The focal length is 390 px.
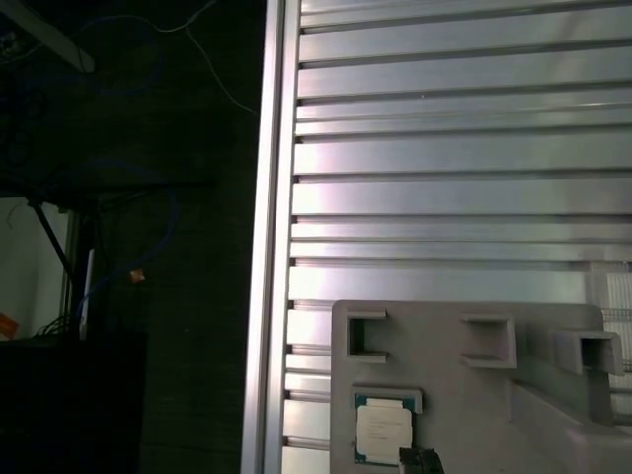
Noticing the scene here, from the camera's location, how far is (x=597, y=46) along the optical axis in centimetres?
34.2

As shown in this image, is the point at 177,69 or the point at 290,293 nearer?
the point at 290,293

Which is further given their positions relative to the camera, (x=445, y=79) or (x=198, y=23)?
(x=198, y=23)

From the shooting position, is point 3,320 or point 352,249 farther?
point 3,320

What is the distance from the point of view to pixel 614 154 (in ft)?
1.092

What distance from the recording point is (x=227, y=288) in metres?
1.210

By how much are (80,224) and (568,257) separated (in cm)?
138.8

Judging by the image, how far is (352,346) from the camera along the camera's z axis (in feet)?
1.034

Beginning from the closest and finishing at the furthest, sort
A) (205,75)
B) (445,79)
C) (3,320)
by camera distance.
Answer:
(445,79) < (3,320) < (205,75)

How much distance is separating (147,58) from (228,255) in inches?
29.51

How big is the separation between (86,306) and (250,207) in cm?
62.1

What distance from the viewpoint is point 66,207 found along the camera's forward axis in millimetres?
1289

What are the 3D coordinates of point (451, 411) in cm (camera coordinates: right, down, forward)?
(11.3, 14.2, 32.4)

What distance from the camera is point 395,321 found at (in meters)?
0.335

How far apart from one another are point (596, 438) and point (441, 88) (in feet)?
0.954

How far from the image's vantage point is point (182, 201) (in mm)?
1260

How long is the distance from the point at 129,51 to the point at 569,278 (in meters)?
1.505

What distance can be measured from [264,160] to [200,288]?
0.939 metres

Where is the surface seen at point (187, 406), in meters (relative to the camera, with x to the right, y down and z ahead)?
(-0.396, 0.504, 1.187)

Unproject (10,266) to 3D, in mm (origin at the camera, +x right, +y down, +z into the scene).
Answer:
(-893, 71, 1127)

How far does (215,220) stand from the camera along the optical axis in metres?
1.241

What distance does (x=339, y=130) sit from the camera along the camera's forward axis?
1.186ft

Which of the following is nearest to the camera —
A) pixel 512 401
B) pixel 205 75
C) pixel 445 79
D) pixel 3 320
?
pixel 512 401
